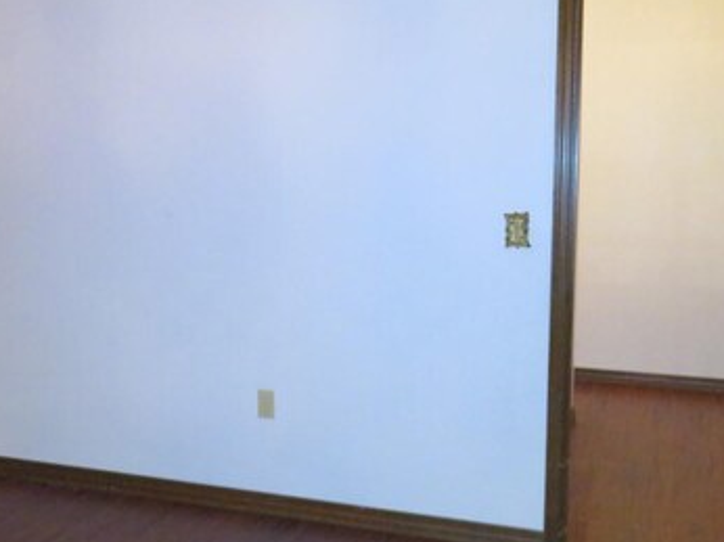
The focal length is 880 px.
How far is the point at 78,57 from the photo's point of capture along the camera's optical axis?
346 cm

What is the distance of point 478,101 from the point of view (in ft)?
10.0

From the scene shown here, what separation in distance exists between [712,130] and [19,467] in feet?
13.6

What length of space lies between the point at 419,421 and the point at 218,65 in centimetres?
153

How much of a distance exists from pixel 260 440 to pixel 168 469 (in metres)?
0.44

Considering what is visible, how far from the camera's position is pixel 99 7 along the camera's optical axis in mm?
3407

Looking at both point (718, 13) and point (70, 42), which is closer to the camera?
point (70, 42)

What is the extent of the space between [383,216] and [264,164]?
50cm

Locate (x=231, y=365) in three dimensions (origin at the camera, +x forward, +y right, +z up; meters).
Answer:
(3.46, -0.52, -0.37)

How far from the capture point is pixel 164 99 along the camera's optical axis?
11.1 feet

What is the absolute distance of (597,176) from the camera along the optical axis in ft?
18.0

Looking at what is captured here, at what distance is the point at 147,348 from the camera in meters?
3.55

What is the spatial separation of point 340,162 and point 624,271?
9.36ft

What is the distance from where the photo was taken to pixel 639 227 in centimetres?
541

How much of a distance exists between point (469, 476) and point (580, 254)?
8.70 feet

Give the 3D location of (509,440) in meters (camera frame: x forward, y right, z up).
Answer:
(3.19, 0.52, -0.60)

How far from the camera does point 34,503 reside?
3.53m

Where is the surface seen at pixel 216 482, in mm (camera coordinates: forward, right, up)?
(3527, -586, -848)

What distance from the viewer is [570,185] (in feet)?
9.82

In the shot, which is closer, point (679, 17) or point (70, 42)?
point (70, 42)

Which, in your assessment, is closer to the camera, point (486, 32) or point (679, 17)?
point (486, 32)
